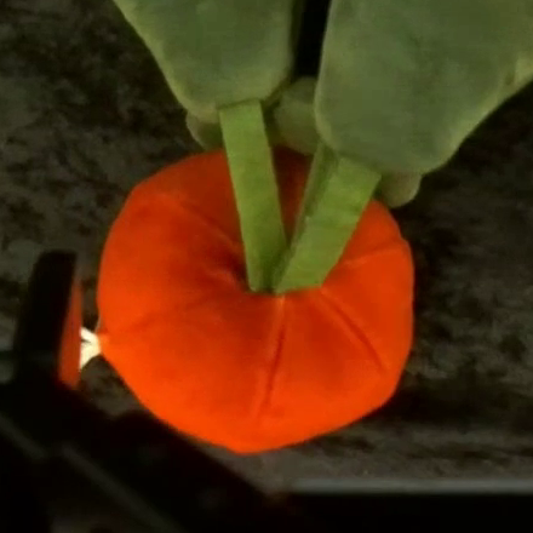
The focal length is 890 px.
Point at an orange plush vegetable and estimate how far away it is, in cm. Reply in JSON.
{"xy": [259, 351], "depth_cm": 19.5}
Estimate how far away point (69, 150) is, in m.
0.271
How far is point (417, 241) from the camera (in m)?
0.255
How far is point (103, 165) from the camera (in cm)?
27.0
